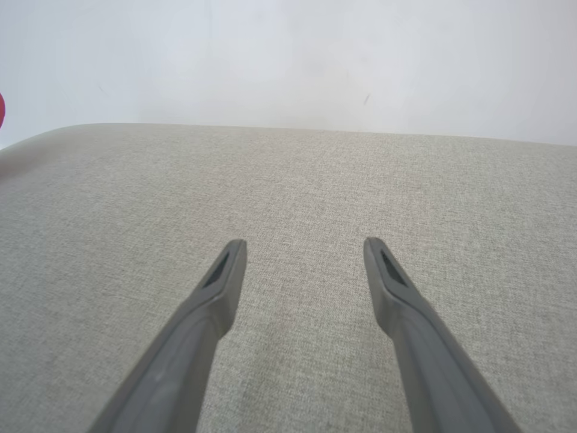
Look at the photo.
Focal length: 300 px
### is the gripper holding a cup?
no, there's nothing between the fingers.

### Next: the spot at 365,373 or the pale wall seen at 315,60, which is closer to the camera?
The spot at 365,373

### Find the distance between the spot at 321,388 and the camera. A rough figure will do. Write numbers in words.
One hundred eighteen millimetres

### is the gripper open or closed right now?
it's open

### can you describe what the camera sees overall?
two grey gripper fingers reach in from the bottom over a wide, bare grey-beige surface with a fabric-like texture. behind it is a plain pale wall, and a bit of something red just peeks in at the left edge.

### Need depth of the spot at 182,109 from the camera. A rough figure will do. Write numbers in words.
Six hundred thirty-eight millimetres

